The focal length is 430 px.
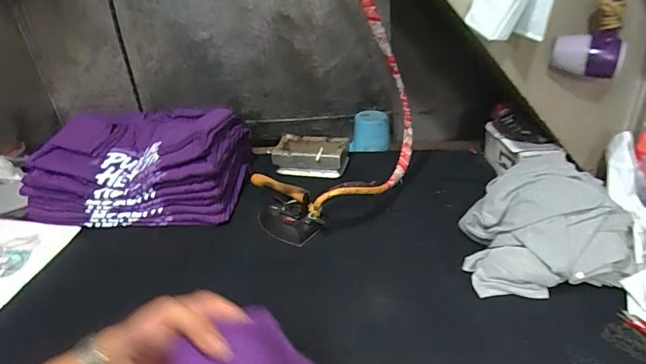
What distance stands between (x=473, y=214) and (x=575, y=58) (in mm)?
390

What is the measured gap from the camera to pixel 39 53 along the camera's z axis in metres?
1.522

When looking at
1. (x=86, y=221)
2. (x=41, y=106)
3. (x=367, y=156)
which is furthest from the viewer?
(x=41, y=106)

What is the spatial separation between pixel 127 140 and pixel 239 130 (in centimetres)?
34.7

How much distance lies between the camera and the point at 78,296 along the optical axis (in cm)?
111.0

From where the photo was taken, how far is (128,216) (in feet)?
3.598

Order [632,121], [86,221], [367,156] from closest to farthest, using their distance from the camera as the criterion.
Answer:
1. [632,121]
2. [86,221]
3. [367,156]

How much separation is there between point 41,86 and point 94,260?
2.772 ft

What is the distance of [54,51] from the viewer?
4.961 feet

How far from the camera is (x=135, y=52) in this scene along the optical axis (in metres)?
1.587

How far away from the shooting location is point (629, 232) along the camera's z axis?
85.0 centimetres

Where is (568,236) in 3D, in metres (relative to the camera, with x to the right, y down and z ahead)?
(0.477, 0.105, 0.833)

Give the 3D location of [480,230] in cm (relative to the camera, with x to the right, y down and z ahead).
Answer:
(35.1, 10.9, 95.8)

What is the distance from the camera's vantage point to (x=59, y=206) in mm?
1085

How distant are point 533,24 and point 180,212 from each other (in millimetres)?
918

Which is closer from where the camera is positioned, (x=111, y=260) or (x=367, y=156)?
(x=111, y=260)

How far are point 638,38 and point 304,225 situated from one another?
0.821 meters

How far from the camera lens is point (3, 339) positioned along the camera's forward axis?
1060 millimetres

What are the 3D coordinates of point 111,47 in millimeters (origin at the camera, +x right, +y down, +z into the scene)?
(-718, -456, 1454)

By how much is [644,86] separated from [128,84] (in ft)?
4.945

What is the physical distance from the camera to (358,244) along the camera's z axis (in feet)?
3.249

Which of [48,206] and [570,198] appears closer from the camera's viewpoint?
[570,198]
